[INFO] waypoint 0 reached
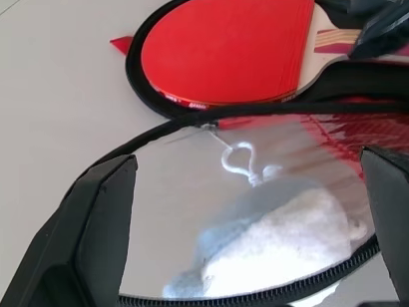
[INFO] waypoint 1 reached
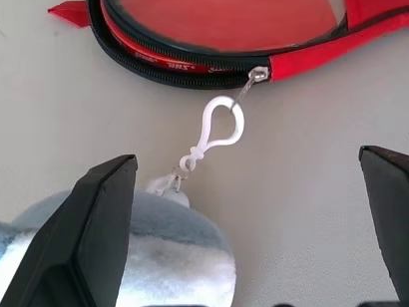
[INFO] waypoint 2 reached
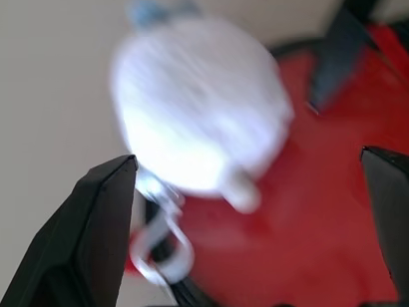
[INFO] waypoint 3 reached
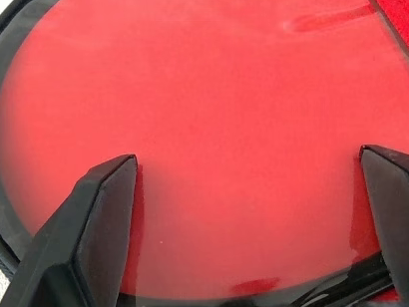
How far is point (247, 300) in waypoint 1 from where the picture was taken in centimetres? around 18.1cm
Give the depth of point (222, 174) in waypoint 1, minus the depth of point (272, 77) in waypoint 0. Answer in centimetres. -9.2cm
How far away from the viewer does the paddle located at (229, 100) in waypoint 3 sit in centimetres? around 14.2cm
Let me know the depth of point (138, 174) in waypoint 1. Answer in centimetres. around 21.8cm
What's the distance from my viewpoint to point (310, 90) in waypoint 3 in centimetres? around 13.9cm
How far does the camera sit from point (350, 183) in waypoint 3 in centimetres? around 12.0cm
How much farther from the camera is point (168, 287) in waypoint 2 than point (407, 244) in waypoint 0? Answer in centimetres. 10.5cm
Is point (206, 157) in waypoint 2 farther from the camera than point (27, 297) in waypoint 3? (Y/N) Y
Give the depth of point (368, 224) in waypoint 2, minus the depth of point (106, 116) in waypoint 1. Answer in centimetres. -5.7cm
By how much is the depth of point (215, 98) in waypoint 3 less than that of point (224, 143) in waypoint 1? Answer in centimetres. 8.3cm
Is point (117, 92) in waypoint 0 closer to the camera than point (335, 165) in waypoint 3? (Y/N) N
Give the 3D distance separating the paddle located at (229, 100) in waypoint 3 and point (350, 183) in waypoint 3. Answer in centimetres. around 5.1cm
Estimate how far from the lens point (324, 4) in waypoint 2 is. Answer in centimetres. around 28.3cm
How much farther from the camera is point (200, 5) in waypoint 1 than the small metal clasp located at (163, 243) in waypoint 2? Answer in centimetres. 7.1cm
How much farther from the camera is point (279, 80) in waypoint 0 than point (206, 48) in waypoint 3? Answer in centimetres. 15.1cm
